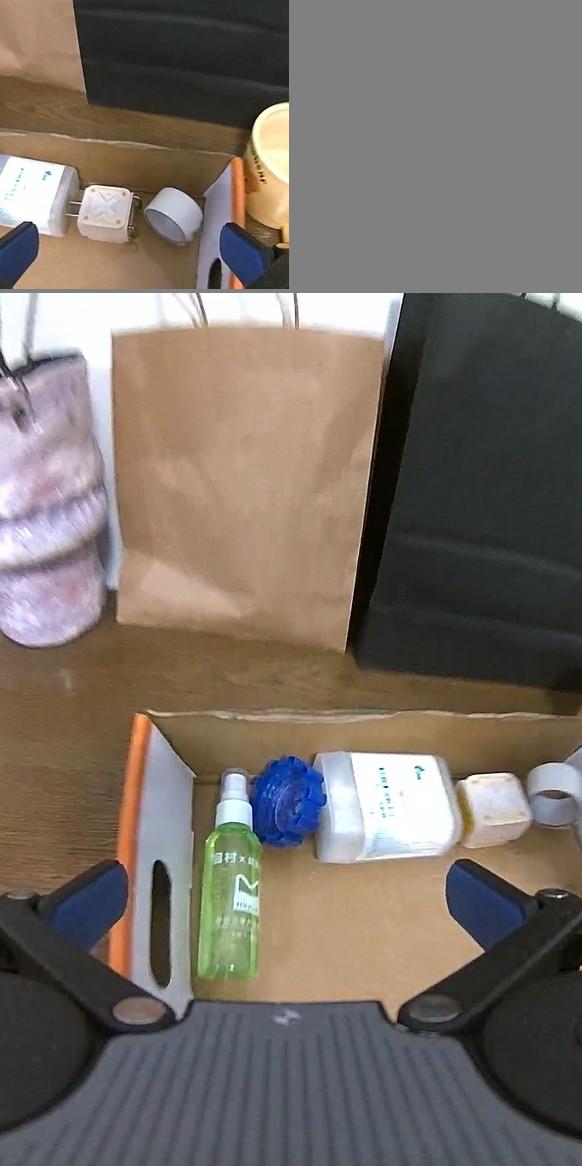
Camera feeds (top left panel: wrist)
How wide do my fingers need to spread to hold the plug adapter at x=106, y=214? 0.046 m wide.
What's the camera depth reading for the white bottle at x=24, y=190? Roughly 0.284 m.
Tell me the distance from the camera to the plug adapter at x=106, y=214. The depth is 0.278 m.
